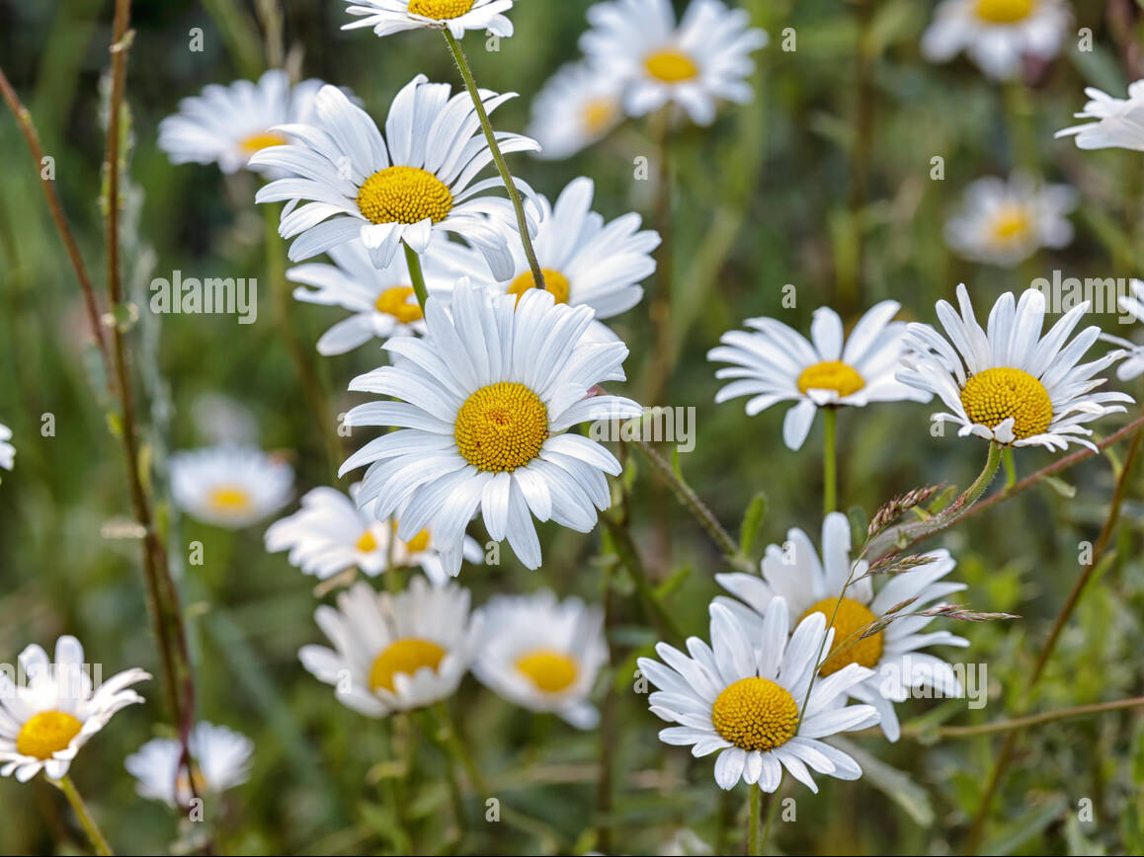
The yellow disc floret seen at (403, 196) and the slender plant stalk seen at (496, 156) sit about 0.020 m from each other.
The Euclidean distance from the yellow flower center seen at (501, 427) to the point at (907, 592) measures 0.083 m.
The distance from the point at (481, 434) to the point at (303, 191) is 0.049 m.
